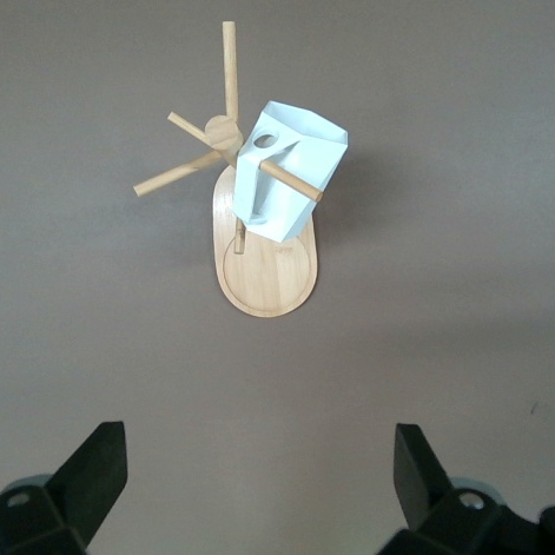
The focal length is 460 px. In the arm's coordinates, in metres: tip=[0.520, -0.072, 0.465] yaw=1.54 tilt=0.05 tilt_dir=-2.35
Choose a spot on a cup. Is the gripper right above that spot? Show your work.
Cup: pixel (293, 167)
Where the gripper would land: (293, 304)
Gap right in the image: about 0.010 m
Gap up in the image: about 0.140 m
Image right, in the arm's axes = (cos(yaw), sin(yaw)) = (cos(1.54), sin(1.54)) = (0.031, 1.000)
Image up, in the arm's axes = (-sin(yaw), cos(yaw)) = (-1.000, 0.031)
Move = gap right * image right + gap up * image up = 0.010 * (0.031, 1.000) + 0.140 * (-1.000, 0.031) = (-0.140, 0.014) m
Target = tip + move = (0.520, -0.072) + (-0.140, 0.014) = (0.380, -0.058) m
Length of the move = sqrt((-0.140)^2 + 0.014^2) = 0.141 m
Lined up (within 0.02 m)? 0.141 >= 0.02, so no
